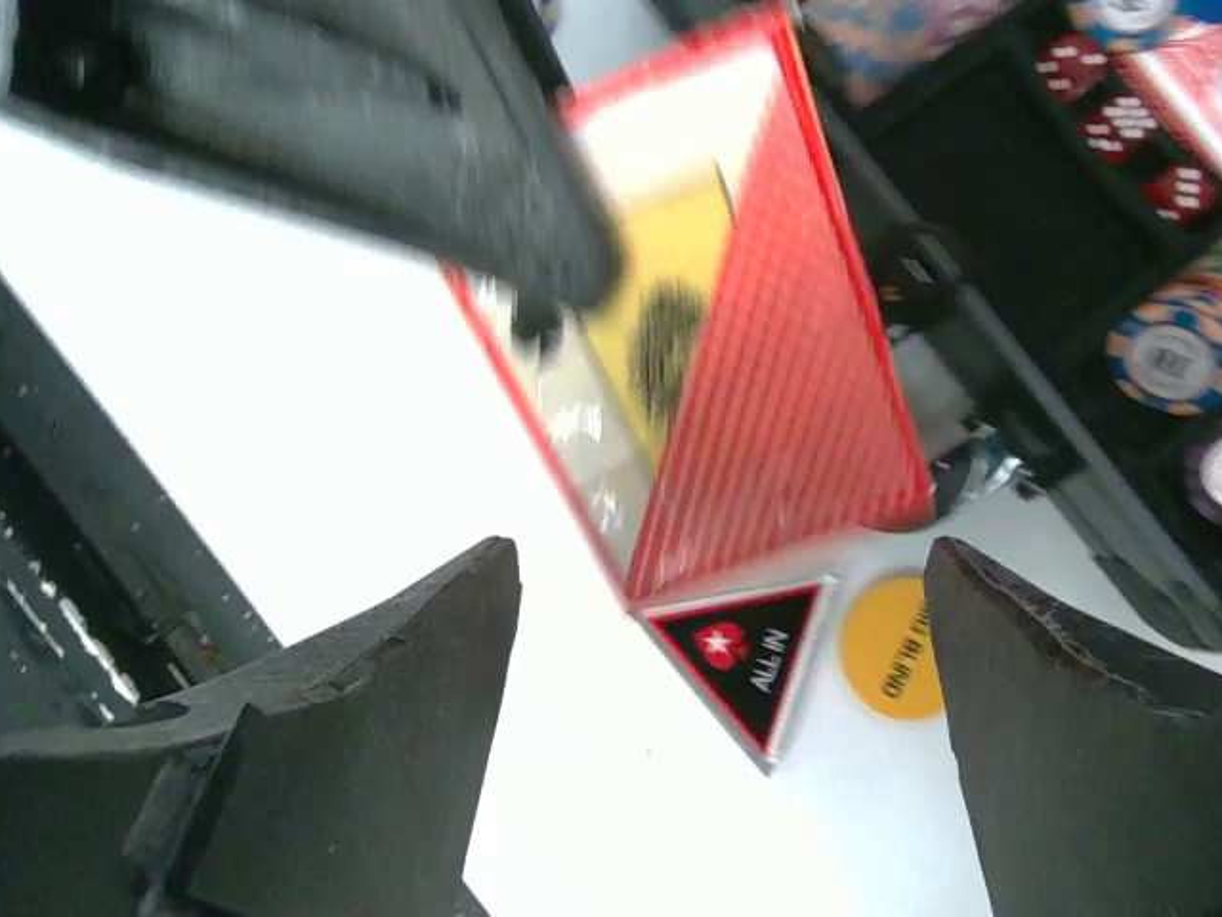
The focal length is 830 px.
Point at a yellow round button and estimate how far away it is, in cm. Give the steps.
Pixel: (892, 644)
Endpoints: (874, 582), (898, 720)
Apparent span = sqrt((898 - 874)^2 + (720 - 582)^2) = 140 px
Actual span: about 4.6 cm
Distance from the camera = focal length * actual span / apparent span = 830 * 4.6 / 140 = 27.3 cm
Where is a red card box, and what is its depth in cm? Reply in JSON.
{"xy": [799, 363], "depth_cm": 14.6}
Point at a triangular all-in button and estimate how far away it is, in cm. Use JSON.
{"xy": [747, 650], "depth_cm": 26.8}
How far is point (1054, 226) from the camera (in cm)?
30.0
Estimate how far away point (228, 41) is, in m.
0.109
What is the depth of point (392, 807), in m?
0.092
